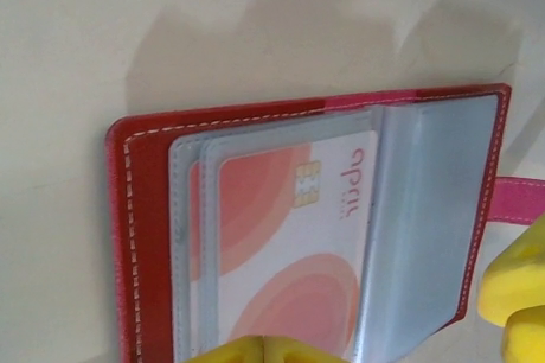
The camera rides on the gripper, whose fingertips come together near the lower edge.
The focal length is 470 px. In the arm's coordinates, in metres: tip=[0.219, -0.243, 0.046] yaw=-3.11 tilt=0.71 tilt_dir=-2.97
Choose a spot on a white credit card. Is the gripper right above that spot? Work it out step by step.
White credit card: at (286, 235)
Going straight down, the gripper lands at: (205, 312)
Gap right in the image ≈ 0.024 m
Gap up in the image ≈ 0.013 m
Image right, in the arm's axes = (cos(yaw), sin(yaw)) = (cos(-3.11), sin(-3.11)) = (-1.000, -0.032)
Image up, in the arm's axes = (-sin(yaw), cos(yaw)) = (0.032, -1.000)
Move = gap right × image right + gap up × image up = 0.024 × (-1.000, -0.032) + 0.013 × (0.032, -1.000) = (-0.024, -0.014) m
Target = tip + move = (0.219, -0.243) + (-0.024, -0.014) = (0.195, -0.257) m
Length of the move = √((-0.024)² + (-0.014)²) = 0.028 m
Lined up (within 0.02 m)? 0.028 ≥ 0.02, so no
